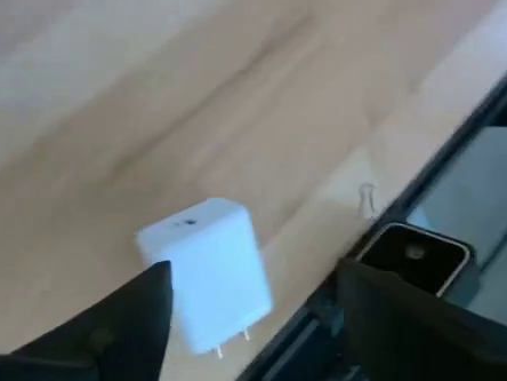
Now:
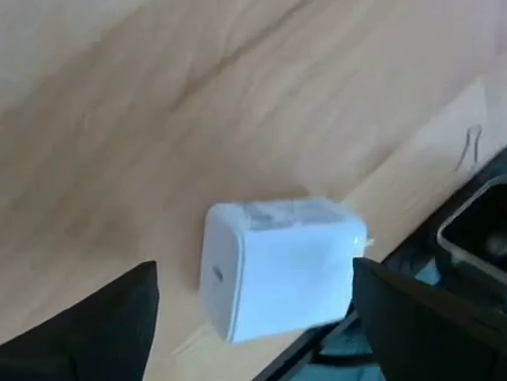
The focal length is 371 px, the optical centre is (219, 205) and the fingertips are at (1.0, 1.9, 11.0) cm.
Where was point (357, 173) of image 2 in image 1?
[273, 222]
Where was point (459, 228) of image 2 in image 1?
[370, 259]
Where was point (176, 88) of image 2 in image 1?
[111, 164]
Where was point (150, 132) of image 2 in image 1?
[90, 198]
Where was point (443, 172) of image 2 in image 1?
[347, 220]
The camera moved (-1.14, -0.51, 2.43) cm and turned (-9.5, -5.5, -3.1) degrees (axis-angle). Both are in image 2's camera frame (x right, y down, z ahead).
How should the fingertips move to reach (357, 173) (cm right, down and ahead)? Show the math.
In image 1: (273, 222)
Lens distortion: small
Without the rotation = (273, 222) rotated by (9.5, 5.5, 3.1) degrees = (311, 164)
Parallax in x = 311 - 357 = -46 px
Pixels from centre = 311 - 219 = 92 px
Depth = (focal length × move right - pixels from centre × move ahead) / parallax = (371 × (-1.14) - 92 × 2.43) / (-46) = (-422.94 - 223.56) / (-46) = -646.5 / (-46) = 14.1 cm
Right of the camera = (x - centre x) × depth / focal length = (357 - 219) × 14.1 / 371 = 5.2 cm
Down from the camera = (y - centre y) × depth / focal length = (173 - 205) × 14.1 / 371 = -1.2 cm
From the fingertips = (right, down, depth) - fingertips = (5.2, -1.2, 14.1) - (1.0, 1.9, 11.0) = (4.2, -3.1, 3.1) cm
Would closing now pinch that exact spot? no
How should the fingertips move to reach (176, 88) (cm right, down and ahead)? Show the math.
In image 1: (111, 164)
Lens distortion: small
Without the rotation = (111, 164) rotated by (9.5, 5.5, 3.1) degrees = (150, 97)
Parallax in x = 150 - 176 = -26 px
Pixels from centre = 150 - 219 = -69 px
Depth = (focal length × move right - pixels from centre × move ahead) / parallax = (371 × (-1.14) - (-69) × 2.43) / (-26) = (-422.94 - (-167.67)) / (-26) = -255.27 / (-26) = 9.8 cm
Right of the camera = (x - centre x) × depth / focal length = (176 - 219) × 9.8 / 371 = -1.1 cm
Down from the camera = (y - centre y) × depth / focal length = (88 - 205) × 9.8 / 371 = -3.1 cm
From the fingertips = (right, down, depth) - fingertips = (-1.1, -3.1, 9.8) - (1.0, 1.9, 11.0) = (-2.1, -5.0, -1.2) cm
Would closing now pinch that exact spot? no
